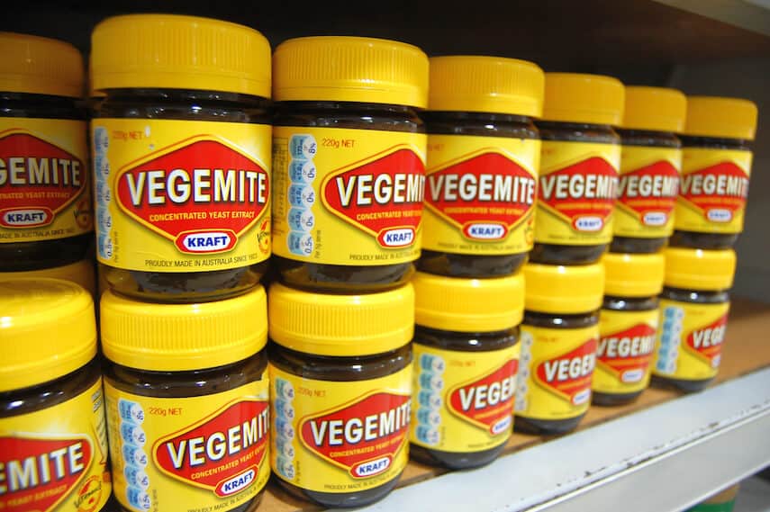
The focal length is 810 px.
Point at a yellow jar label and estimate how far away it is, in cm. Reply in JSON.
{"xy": [182, 194], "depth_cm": 28.6}
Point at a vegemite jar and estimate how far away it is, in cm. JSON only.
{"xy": [180, 155], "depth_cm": 28.4}
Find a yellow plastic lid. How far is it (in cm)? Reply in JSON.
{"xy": [179, 54], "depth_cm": 28.0}
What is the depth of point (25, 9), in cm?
38.9
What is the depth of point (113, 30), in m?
0.28
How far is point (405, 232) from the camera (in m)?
0.33
